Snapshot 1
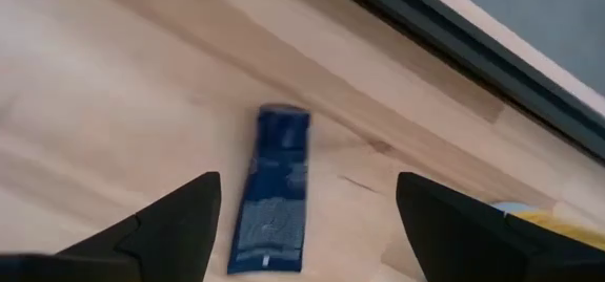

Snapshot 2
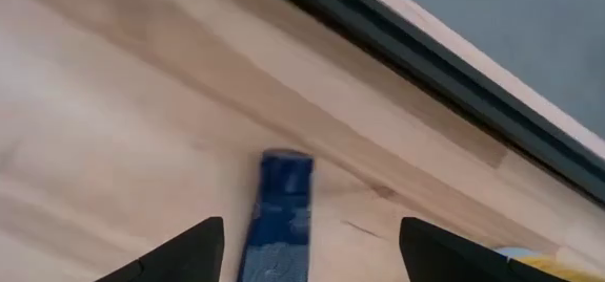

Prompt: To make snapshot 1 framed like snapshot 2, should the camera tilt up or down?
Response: Up

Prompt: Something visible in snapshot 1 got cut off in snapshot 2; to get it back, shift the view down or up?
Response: Down

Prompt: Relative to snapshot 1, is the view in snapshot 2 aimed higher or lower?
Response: Higher

